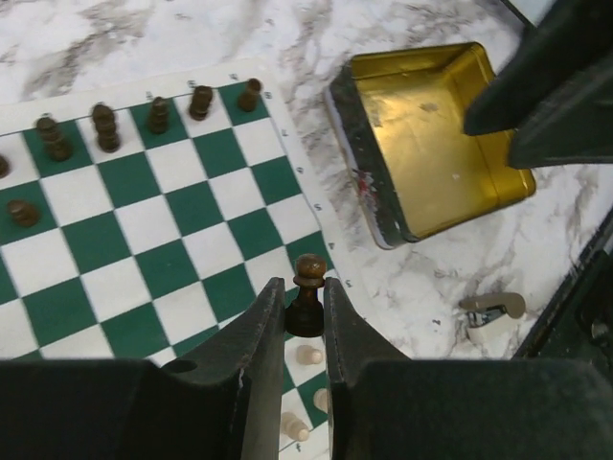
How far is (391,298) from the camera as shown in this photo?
385 mm

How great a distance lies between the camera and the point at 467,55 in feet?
1.423

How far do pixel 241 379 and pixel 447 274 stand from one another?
38.2 centimetres

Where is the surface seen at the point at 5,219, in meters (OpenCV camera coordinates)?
(-0.204, -0.007, 0.289)

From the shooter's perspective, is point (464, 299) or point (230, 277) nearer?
point (230, 277)

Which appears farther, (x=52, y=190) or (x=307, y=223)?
(x=307, y=223)

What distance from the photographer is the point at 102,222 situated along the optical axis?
0.309 meters

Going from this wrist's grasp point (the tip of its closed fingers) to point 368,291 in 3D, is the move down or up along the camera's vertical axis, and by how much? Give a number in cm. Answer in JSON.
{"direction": "down", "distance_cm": 3.6}

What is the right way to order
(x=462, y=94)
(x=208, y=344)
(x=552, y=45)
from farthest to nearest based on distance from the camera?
(x=462, y=94) → (x=552, y=45) → (x=208, y=344)

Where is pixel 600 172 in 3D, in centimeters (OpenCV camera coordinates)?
(39.6, -7.7, 53.7)

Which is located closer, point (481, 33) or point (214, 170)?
point (214, 170)

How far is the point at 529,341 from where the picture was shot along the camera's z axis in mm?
437

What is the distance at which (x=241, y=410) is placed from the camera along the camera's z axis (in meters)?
0.062

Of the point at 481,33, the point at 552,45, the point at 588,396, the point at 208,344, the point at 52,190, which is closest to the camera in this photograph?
the point at 588,396

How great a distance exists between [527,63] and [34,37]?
339 mm

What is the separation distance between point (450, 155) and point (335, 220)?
0.528 feet

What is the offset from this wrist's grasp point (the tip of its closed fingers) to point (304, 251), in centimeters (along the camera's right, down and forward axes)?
(-0.1, -0.2, 21.1)

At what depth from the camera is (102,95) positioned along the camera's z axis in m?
0.327

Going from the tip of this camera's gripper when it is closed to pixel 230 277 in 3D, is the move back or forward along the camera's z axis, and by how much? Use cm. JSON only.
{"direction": "forward", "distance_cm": 18.5}

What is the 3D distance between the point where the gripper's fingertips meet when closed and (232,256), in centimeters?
19.7

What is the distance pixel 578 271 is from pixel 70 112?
551 millimetres

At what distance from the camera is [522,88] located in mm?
181

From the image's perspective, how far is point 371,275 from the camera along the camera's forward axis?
1.253 ft

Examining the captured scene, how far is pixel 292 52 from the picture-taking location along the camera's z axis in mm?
397

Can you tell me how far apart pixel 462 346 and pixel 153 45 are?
0.393 m

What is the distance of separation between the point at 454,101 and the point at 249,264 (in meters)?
0.296

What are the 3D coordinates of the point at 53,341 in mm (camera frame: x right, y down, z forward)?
(-170, 75, 284)
